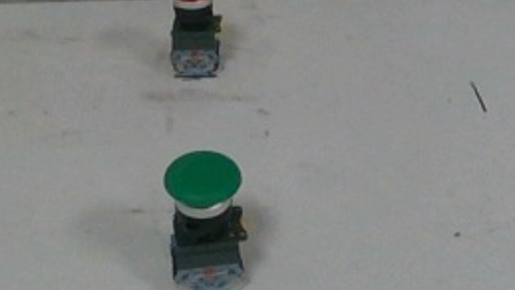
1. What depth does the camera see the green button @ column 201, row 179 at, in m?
0.392 m
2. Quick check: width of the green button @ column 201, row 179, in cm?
3.8 cm
